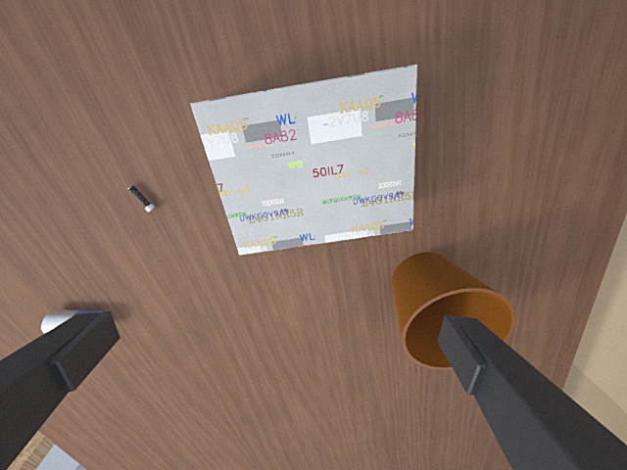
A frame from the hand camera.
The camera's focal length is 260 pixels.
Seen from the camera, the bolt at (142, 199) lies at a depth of 0.23 m.
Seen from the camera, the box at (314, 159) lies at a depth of 0.17 m.
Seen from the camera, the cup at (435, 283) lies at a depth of 0.21 m.
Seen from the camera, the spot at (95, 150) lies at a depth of 0.21 m.
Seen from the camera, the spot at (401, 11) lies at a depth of 0.18 m.
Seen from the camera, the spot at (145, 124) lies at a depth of 0.21 m.
